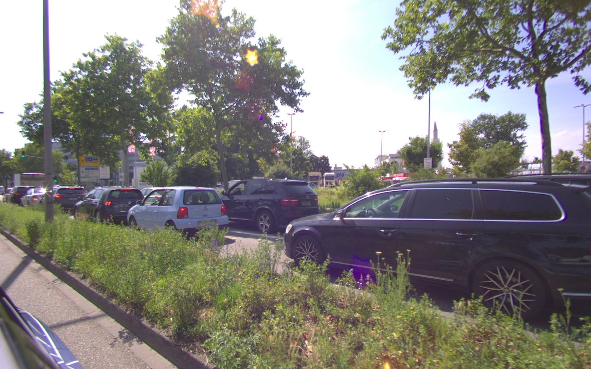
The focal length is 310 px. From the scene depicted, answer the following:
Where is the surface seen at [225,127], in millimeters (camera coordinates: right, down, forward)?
(-3886, -3255, 18279)

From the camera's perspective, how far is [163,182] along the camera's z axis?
41092mm

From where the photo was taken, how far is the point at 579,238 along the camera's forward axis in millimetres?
2949

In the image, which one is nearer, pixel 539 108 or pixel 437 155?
pixel 539 108

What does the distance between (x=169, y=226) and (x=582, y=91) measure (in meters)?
12.3

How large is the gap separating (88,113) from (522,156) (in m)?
30.0

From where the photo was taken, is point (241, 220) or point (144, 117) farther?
point (144, 117)

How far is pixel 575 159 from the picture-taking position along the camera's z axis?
37375 mm

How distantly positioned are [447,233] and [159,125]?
26.7 metres

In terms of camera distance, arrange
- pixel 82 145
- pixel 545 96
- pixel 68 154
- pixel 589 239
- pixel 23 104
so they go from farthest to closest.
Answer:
1. pixel 82 145
2. pixel 68 154
3. pixel 23 104
4. pixel 545 96
5. pixel 589 239

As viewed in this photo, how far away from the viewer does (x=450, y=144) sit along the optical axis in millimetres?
23484

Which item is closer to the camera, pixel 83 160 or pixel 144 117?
pixel 144 117

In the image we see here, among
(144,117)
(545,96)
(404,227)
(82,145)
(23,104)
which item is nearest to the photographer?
(404,227)

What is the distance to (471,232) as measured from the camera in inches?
136

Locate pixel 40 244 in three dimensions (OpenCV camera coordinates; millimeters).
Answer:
(-5646, 1332, 6923)

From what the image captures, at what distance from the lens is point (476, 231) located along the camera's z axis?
135 inches

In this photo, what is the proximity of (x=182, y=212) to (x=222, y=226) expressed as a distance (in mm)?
1095

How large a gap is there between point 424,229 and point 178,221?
5777 mm

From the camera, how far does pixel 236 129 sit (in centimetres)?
2006

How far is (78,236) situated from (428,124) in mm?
35973

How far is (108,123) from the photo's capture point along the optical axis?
27.9m

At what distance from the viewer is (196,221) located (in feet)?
25.4

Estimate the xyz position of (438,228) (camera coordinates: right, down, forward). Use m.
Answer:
(1.76, 0.53, 3.66)
